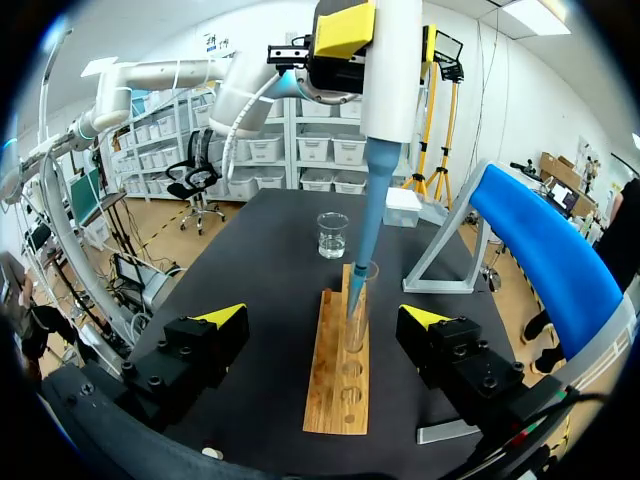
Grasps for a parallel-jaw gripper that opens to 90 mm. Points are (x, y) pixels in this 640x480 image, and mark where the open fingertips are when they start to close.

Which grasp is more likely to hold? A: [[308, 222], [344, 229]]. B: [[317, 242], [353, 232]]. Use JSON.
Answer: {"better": "B", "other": "finger_hits_object"}

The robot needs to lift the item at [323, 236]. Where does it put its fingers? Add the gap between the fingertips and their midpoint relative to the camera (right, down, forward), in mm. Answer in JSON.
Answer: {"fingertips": [[312, 231], [351, 233]], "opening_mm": 84, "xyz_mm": [17, -3, 449]}

